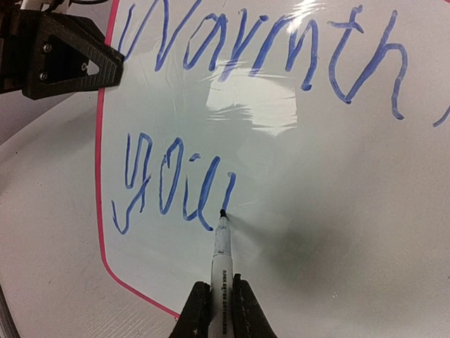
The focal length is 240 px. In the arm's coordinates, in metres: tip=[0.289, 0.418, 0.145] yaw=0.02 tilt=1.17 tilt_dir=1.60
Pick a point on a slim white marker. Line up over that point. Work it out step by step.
Slim white marker: at (221, 253)
Going straight down, the gripper lands at: (224, 291)
Error right in the image: about -0.002 m
Error up in the image: about 0.019 m
Image right, in the arm's axes = (cos(yaw), sin(yaw)) = (cos(0.02), sin(0.02)) = (1.000, 0.020)
Image up, in the arm's axes = (-sin(yaw), cos(yaw)) = (-0.020, 1.000)
Move = error right * image right + error up * image up = -0.002 * (1.000, 0.020) + 0.019 * (-0.020, 1.000) = (-0.002, 0.019) m
Target = tip + move = (0.289, 0.418) + (-0.002, 0.019) = (0.287, 0.437) m
Length of the move = sqrt((-0.002)^2 + 0.019^2) = 0.019 m
Lined up already (within 0.02 m)? 0.019 < 0.02, so yes
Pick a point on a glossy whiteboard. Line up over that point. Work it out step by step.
Glossy whiteboard: at (337, 211)
Going straight down, the gripper lands at: (224, 291)
Error right in the image: about 0.060 m
Error up in the image: about 0.036 m
Image right, in the arm's axes = (cos(yaw), sin(yaw)) = (cos(0.02), sin(0.02)) = (1.000, 0.020)
Image up, in the arm's axes = (-sin(yaw), cos(yaw)) = (-0.020, 1.000)
Move = error right * image right + error up * image up = 0.060 * (1.000, 0.020) + 0.036 * (-0.020, 1.000) = (0.059, 0.037) m
Target = tip + move = (0.289, 0.418) + (0.059, 0.037) = (0.348, 0.455) m
Length of the move = sqrt(0.059^2 + 0.037^2) = 0.070 m
Lined up already (within 0.02 m)? 0.070 >= 0.02, so no
